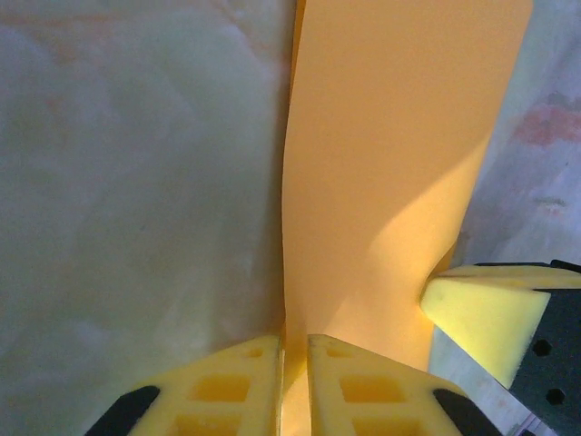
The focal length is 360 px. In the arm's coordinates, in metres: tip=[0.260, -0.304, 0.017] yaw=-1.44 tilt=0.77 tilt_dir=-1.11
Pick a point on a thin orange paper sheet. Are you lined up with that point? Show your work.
Thin orange paper sheet: pixel (400, 82)
Spot straight below the gripper: (289, 325)
Error right in the image ≈ 0.040 m
Error up in the image ≈ 0.064 m
Image right, in the arm's axes = (cos(yaw), sin(yaw)) = (cos(-1.44), sin(-1.44)) = (0.130, -0.991)
Image up, in the arm's axes = (-sin(yaw), cos(yaw)) = (0.991, 0.130)
Move = error right × image right + error up × image up = 0.040 × (0.130, -0.991) + 0.064 × (0.991, 0.130) = (0.069, -0.031) m
New position = tip + move = (0.260, -0.304) + (0.069, -0.031) = (0.329, -0.335) m
Length of the move = √(0.069² + (-0.031)²) = 0.076 m
Lined up (within 0.02 m)? 0.076 ≥ 0.02, so no
